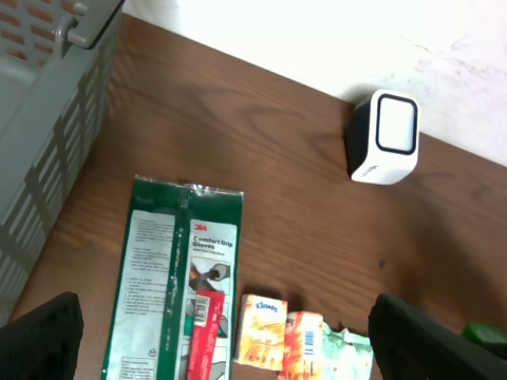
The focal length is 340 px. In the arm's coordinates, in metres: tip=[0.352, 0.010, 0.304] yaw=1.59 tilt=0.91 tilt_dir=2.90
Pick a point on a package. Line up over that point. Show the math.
Package: at (184, 217)
Where the gripper would land: (131, 330)
Offset right in the image ≈ 0.050 m
Offset up in the image ≈ 0.130 m
Image right, in the arm's axes = (cos(yaw), sin(yaw)) = (cos(1.59), sin(1.59)) = (-0.019, 1.000)
Image up, in the arm's axes = (-sin(yaw), cos(yaw)) = (-1.000, -0.019)
Move = offset right × image right + offset up × image up = 0.050 × (-0.019, 1.000) + 0.130 × (-1.000, -0.019) = (-0.131, 0.048) m
Target = tip + move = (0.352, 0.010) + (-0.131, 0.048) = (0.221, 0.058) m
Distance to move = √((-0.131)² + 0.048²) = 0.140 m
Lined up before moving (within 0.02 m)? 0.140 ≥ 0.02, so no
